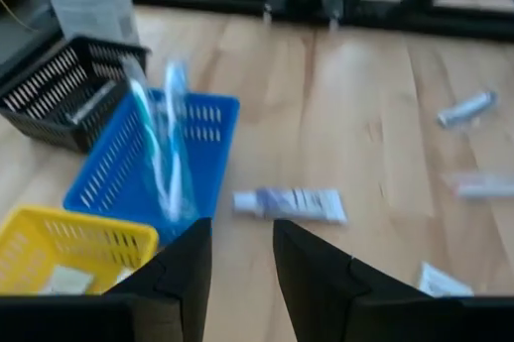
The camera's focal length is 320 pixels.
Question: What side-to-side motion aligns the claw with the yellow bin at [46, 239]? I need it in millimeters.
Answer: Left 142 mm.

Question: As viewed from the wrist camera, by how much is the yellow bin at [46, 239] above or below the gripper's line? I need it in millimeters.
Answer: Down 73 mm.

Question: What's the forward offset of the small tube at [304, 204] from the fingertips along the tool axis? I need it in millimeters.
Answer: 163 mm.

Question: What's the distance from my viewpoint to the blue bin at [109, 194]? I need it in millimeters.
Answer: 291 mm.

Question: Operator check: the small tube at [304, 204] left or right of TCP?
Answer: Right.

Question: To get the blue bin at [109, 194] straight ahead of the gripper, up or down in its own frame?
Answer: Down.

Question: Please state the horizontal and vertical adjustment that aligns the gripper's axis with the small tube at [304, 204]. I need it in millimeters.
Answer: Right 68 mm and down 63 mm.

